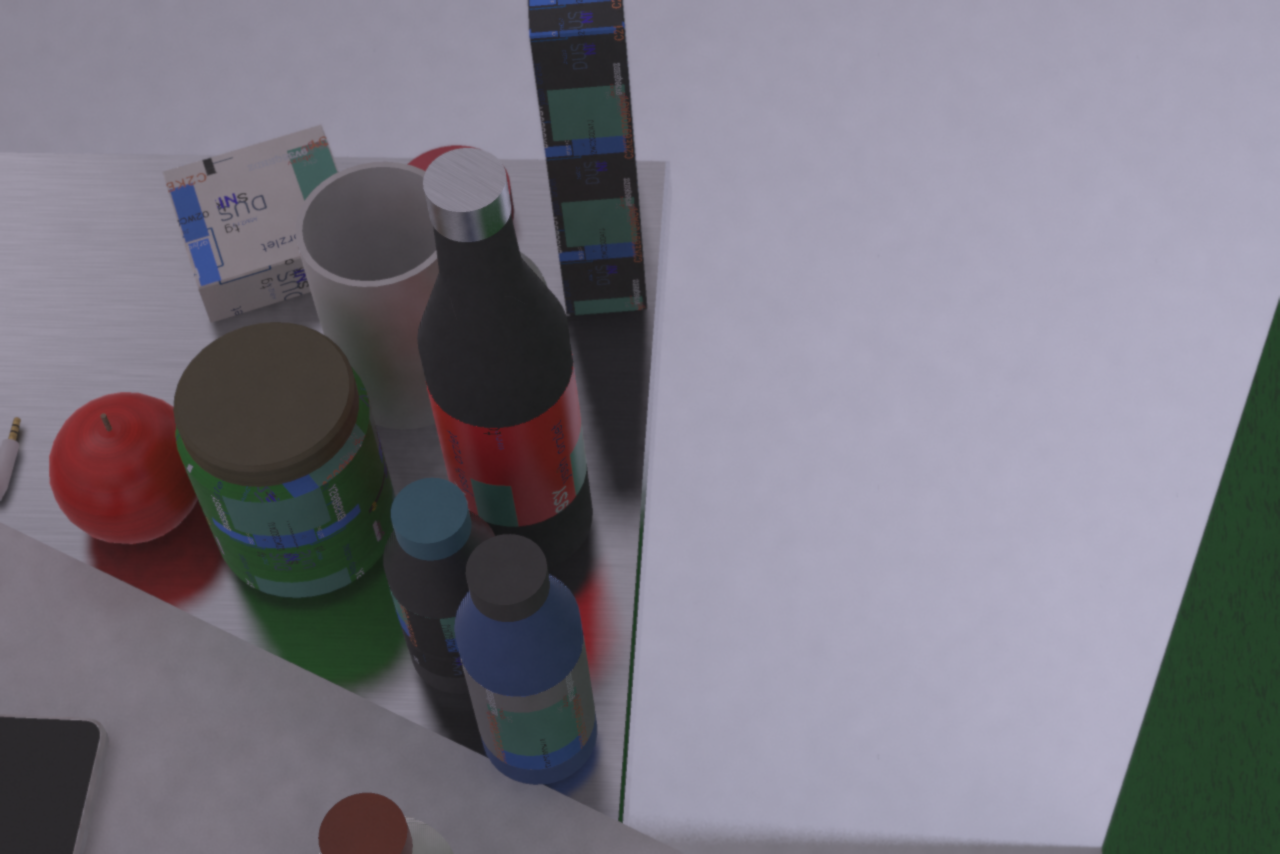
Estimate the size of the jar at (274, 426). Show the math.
True span ≈ 12.3 cm
Endpoints: (236, 330), (338, 587)
Span in the image = √((338 - 236)² + (587 - 330)²) = 277 px
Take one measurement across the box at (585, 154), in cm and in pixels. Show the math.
True span ≈ 3.9 cm
Endpoints: (545, 158), (634, 151)
Span in the image = √((634 - 545)² + (158 - 151)²) = 89 px
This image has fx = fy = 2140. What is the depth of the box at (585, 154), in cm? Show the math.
Distance = focal length × true span / span in the image = 2140 × 3.9 / 89 = 93.8 cm
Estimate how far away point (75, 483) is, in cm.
92.0
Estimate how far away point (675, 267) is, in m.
2.138
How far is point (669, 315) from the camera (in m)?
2.106
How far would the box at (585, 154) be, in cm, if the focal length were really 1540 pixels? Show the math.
Distance = focal length × true span / span in the image = 1540 × 3.9 / 89 = 67.5 cm
